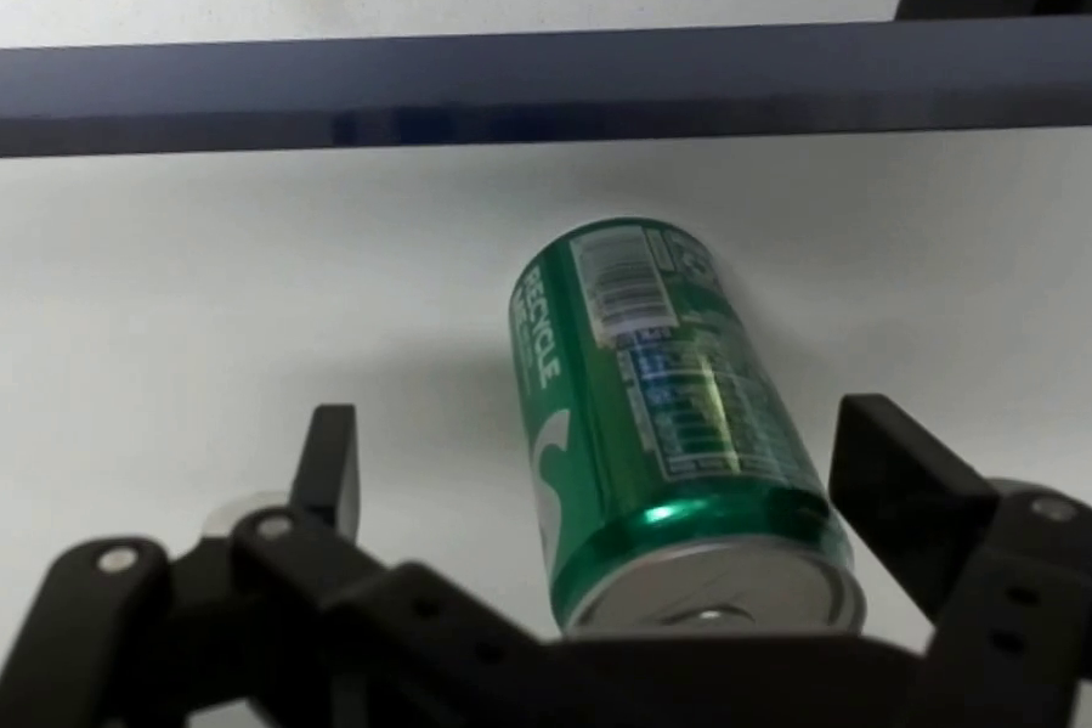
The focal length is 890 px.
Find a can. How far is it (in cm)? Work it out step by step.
Pixel: (634, 391)
Edges: (528, 457), (790, 416)
Apparent size = sqrt((790 - 528)**2 + (457 - 416)**2) = 265 px
Physical size ~ 5.4 cm
Distance from the camera = focal length * physical size / apparent size = 890 * 5.4 / 265 = 18.1 cm
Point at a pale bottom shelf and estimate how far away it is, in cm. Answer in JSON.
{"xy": [44, 329], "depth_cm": 23.9}
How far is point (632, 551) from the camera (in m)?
0.159
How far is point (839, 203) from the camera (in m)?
0.223
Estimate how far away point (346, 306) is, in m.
0.237
